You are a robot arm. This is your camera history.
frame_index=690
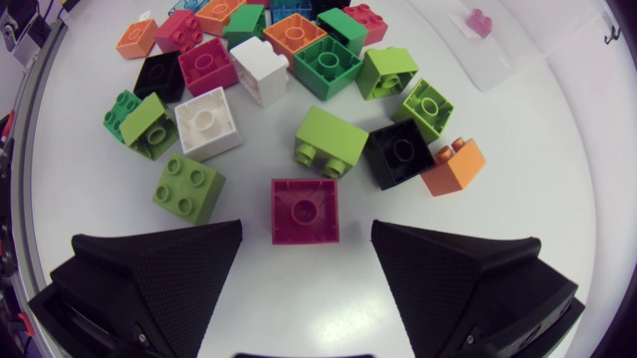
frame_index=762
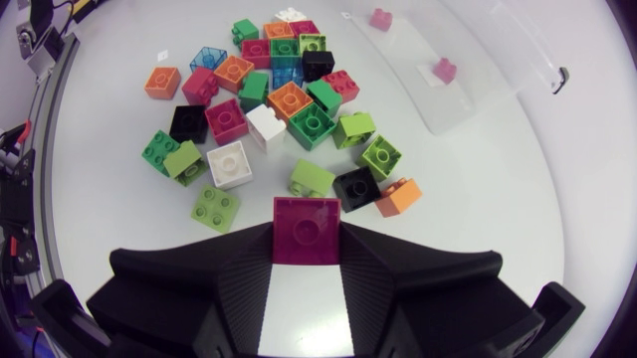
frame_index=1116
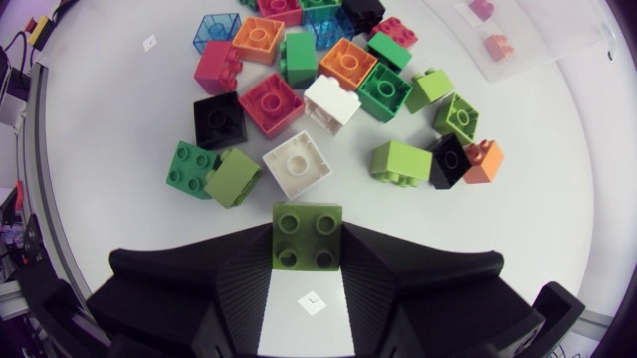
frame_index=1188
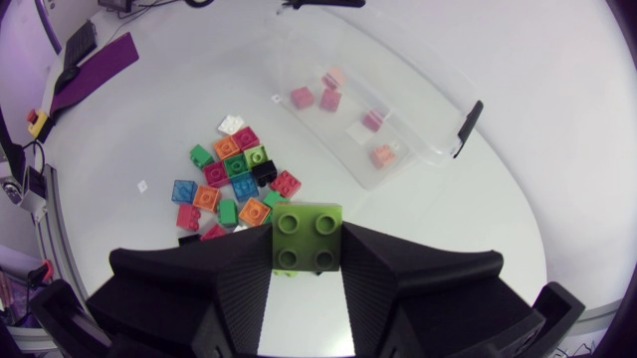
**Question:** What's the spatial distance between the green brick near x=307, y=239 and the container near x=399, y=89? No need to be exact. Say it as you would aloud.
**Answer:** thirty-four centimetres

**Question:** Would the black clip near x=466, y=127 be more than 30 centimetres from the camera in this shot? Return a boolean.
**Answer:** false

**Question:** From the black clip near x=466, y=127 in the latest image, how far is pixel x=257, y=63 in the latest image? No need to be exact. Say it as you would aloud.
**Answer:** forty-one centimetres

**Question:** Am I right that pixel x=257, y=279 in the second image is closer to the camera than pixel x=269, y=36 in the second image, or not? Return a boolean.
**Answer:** true

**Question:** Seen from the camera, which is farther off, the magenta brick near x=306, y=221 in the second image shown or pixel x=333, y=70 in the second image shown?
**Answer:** pixel x=333, y=70 in the second image shown

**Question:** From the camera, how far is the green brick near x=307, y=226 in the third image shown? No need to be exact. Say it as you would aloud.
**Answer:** ten centimetres

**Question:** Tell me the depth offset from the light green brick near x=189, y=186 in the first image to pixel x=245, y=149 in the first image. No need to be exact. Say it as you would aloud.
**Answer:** three centimetres

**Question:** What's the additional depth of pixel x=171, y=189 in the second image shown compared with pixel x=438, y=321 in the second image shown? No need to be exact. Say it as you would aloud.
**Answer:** fifteen centimetres

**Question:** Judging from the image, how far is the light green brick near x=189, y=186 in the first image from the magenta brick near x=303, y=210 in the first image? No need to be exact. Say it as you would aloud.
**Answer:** six centimetres

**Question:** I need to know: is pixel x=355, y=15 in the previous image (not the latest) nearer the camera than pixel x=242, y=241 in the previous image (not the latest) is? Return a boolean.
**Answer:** false

